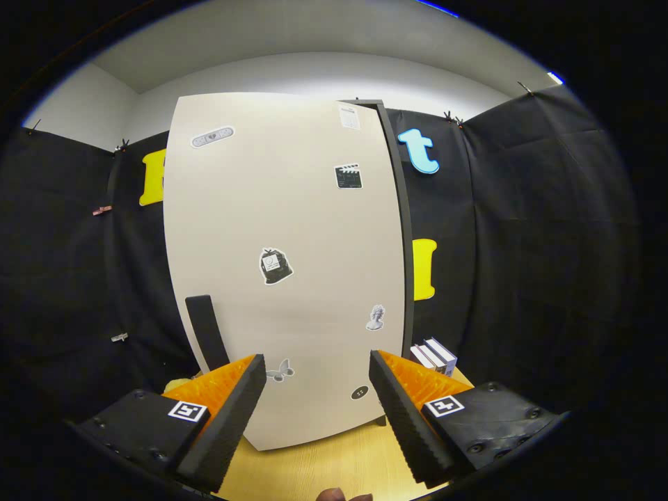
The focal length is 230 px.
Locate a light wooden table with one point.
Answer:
(323, 466)

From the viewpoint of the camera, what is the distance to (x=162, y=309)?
0.728 meters

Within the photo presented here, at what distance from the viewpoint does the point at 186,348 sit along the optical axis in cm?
75.0

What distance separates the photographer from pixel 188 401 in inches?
2.61

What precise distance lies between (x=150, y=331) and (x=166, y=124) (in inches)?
46.52

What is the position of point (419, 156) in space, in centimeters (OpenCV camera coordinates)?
(39.8, -49.2, 90.7)

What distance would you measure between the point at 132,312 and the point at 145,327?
0.324ft

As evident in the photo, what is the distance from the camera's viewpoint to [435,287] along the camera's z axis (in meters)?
0.951

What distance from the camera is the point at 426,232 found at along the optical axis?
0.933 m

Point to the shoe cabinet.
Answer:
(396, 229)

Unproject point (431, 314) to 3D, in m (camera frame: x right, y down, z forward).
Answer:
(0.457, 0.336, 0.956)

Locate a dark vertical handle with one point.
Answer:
(207, 332)

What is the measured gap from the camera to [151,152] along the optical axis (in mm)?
730

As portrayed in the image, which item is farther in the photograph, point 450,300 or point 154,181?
point 450,300

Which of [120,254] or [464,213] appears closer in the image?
[120,254]

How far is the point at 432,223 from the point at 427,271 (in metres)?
0.244

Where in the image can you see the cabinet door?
(282,271)

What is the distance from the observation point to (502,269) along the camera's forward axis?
84.3 cm

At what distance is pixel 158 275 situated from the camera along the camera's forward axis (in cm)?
73.6

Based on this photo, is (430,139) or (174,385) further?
(430,139)

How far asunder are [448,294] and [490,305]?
0.243 meters
